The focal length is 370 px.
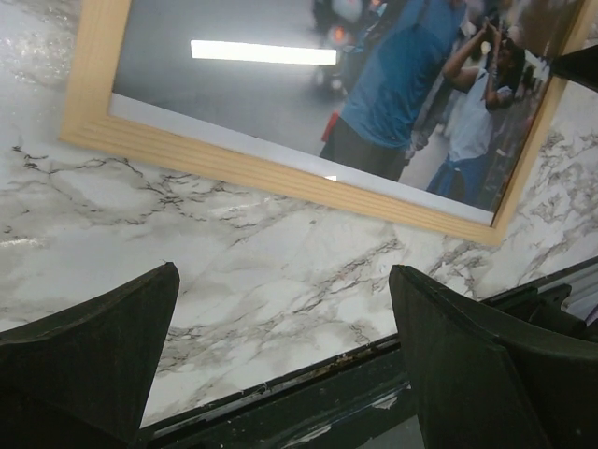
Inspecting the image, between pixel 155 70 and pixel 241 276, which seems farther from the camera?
pixel 241 276

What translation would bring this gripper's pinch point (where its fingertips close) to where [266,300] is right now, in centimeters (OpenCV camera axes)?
(-2.3, 4.2, 16.0)

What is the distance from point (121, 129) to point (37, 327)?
162 millimetres

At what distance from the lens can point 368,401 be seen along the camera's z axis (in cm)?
42.6

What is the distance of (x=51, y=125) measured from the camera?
199mm

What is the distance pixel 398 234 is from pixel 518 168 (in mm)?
180

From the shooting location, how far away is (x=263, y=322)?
31.4cm

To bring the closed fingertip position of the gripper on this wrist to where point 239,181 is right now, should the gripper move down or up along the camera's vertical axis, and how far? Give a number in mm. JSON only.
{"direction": "up", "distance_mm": 53}

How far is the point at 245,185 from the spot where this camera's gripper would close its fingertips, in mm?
132

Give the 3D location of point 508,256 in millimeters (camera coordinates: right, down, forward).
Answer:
(276, 37, 483)

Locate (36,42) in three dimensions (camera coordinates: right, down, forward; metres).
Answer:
(-0.135, -0.095, 0.185)

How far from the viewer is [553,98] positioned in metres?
0.41

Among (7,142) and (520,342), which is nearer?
(520,342)

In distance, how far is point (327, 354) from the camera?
0.37m

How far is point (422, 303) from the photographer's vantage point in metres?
0.11

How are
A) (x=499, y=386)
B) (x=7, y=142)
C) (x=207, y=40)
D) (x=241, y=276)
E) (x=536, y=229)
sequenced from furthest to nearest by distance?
(x=536, y=229), (x=241, y=276), (x=207, y=40), (x=7, y=142), (x=499, y=386)

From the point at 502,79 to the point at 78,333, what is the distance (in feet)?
1.34

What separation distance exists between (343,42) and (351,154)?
8.3 cm

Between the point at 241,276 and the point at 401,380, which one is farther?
the point at 401,380

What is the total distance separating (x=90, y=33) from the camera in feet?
0.64

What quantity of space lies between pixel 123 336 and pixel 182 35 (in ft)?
0.61

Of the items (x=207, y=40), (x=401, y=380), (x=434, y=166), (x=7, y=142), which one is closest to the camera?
(x=7, y=142)

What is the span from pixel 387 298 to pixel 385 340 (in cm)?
5.6

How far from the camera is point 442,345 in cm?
9.7

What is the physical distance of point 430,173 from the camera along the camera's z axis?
0.35 m

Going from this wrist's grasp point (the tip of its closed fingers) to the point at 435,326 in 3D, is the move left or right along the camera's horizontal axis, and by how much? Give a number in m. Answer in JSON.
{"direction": "right", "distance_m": 0.044}

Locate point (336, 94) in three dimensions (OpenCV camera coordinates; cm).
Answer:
(2.6, -10.0, 27.2)
